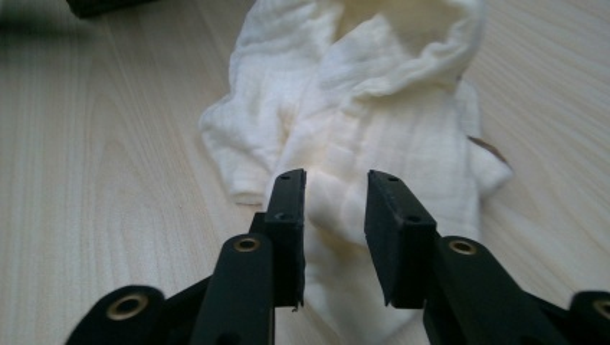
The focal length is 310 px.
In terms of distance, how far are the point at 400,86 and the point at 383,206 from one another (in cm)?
5.7

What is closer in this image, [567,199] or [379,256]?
[379,256]

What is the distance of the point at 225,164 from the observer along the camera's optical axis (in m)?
0.159

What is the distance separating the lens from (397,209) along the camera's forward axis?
0.073 meters

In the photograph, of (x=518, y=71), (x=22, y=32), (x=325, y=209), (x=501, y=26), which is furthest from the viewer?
(x=22, y=32)

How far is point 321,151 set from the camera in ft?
0.386

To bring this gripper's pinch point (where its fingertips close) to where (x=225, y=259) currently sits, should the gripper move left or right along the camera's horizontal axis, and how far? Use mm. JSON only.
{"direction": "left", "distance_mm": 25}

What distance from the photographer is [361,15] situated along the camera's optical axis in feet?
0.537

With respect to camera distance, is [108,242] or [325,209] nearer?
[325,209]

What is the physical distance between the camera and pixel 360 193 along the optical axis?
0.348 feet

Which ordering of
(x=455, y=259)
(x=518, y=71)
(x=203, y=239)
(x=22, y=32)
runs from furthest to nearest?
(x=22, y=32), (x=518, y=71), (x=203, y=239), (x=455, y=259)

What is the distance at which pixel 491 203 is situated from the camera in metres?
0.145

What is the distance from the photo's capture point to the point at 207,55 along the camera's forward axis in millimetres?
217

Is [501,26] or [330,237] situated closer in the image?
[330,237]

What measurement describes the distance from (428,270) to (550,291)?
0.305 ft

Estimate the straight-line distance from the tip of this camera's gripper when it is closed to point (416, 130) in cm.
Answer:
3.9

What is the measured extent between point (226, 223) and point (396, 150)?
0.273 ft

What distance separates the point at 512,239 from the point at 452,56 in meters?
0.084

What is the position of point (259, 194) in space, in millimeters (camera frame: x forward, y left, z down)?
(143, 20, 10)

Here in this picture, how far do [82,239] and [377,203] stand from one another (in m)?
0.140

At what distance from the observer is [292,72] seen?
6.34 inches

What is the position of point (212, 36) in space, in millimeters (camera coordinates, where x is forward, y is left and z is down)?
(229, 68, -100)

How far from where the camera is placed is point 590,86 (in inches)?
7.25

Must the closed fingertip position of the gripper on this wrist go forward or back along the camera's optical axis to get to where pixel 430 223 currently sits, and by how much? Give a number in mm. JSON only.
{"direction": "back", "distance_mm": 45}

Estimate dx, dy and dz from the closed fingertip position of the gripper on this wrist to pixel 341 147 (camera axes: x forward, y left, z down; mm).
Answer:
(3, -5, -16)

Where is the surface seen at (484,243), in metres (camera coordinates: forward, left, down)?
(0.135, -0.078, 0.031)

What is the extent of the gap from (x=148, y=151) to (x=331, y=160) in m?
0.112
